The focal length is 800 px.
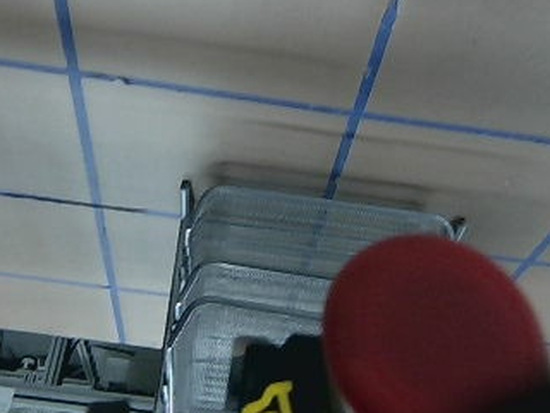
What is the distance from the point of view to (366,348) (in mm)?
143

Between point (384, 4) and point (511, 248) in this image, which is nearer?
point (384, 4)

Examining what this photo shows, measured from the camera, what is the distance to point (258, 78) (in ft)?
2.100

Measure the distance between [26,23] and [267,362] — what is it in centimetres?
49.8

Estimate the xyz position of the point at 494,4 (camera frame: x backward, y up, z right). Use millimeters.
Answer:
(-539, 140, 152)

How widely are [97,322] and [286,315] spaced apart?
0.534 metres

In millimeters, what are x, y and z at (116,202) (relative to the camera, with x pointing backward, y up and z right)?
(-860, 5, -170)

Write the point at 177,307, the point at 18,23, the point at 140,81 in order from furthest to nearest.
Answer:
the point at 177,307 > the point at 140,81 > the point at 18,23

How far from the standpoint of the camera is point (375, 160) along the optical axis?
0.734m

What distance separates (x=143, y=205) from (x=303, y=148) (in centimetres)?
22.0

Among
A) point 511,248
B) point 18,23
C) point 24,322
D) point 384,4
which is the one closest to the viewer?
point 384,4

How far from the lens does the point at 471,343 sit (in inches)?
5.51

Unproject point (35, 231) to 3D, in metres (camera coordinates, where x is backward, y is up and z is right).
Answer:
(-0.948, -0.029, -0.281)

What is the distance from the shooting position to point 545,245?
0.847 m

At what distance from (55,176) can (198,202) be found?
15.3 centimetres

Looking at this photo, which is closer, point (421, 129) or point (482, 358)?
point (482, 358)

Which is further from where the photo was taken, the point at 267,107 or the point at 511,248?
the point at 511,248

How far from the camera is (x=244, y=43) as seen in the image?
604mm

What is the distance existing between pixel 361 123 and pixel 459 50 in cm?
12.3

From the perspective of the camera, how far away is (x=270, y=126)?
702mm

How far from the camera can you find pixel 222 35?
0.599 metres

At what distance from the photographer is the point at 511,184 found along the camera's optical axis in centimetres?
74.8

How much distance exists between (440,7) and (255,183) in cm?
30.2
